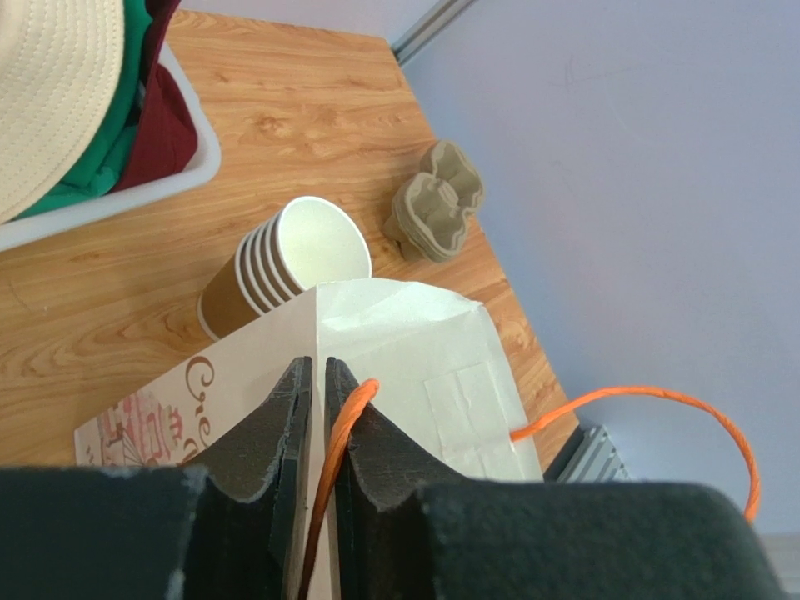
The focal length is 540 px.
How far is it, along the gripper's heading, from the fingertips to the paper cup located at 229,309? [metres] Digits only.
0.194

Give the horizontal offset in the image from the fingertips to the paper cup located at 229,309. [metres]
0.074 left

